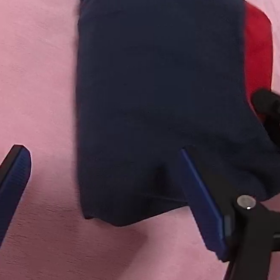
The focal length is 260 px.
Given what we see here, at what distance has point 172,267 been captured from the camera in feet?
0.620

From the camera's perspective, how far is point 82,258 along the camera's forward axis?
16.9 centimetres

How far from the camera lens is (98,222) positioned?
175mm

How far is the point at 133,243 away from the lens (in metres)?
0.180

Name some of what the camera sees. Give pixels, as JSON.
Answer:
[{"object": "folded navy garment", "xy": [156, 78]}]
